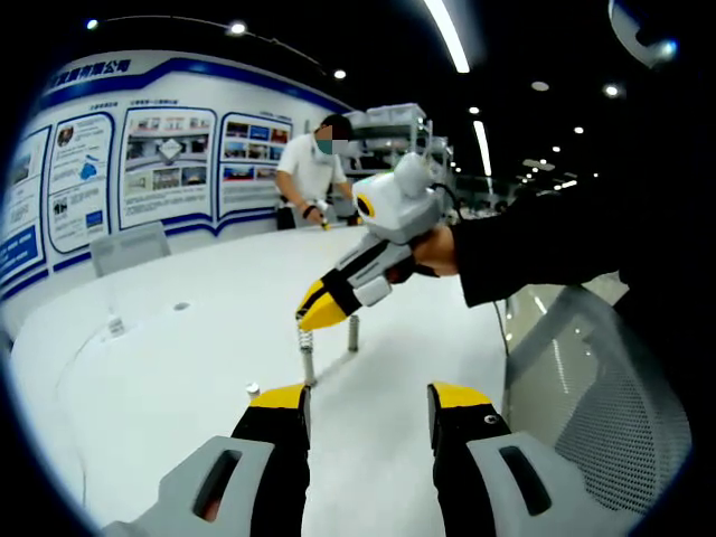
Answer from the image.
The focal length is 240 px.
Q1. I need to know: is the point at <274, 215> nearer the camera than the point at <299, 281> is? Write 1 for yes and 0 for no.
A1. 0

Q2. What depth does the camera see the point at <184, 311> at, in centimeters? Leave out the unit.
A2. 39.1

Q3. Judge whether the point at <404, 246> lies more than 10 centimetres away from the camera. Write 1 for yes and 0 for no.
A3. 1

